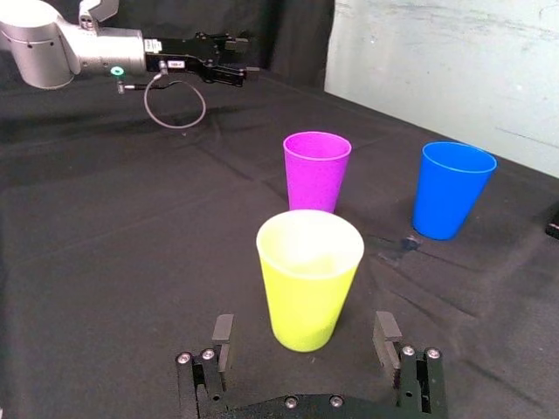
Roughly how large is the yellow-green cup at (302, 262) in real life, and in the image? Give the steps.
Actual size: about 9.1 cm
Edges: (275, 334), (322, 212)
Apparent size = sqrt((322 - 275)^2 + (334 - 212)^2) = 131 px
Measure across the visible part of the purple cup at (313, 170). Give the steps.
Actual size: about 5.4 cm
Edges: (286, 169), (344, 173)
Apparent size = sqrt((344 - 286)^2 + (173 - 169)^2) = 58 px
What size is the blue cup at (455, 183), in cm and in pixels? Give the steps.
Actual size: about 9.3 cm
Edges: (447, 238), (461, 144)
Apparent size = sqrt((461 - 447)^2 + (238 - 144)^2) = 95 px
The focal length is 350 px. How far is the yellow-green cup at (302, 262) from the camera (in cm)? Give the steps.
Distance = focal length * actual size / apparent size = 350 * 9.1 / 131 = 24.3 cm
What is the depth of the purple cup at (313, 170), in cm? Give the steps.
Distance = focal length * actual size / apparent size = 350 * 5.4 / 58 = 32.6 cm
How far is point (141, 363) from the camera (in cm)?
22.5
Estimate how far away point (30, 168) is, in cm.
43.3
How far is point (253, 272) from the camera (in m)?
0.30
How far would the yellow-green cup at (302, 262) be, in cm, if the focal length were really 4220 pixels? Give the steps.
Distance = focal length * actual size / apparent size = 4220 * 9.1 / 131 = 293.1 cm
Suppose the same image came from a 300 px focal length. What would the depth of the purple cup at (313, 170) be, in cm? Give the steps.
Distance = focal length * actual size / apparent size = 300 * 5.4 / 58 = 27.9 cm
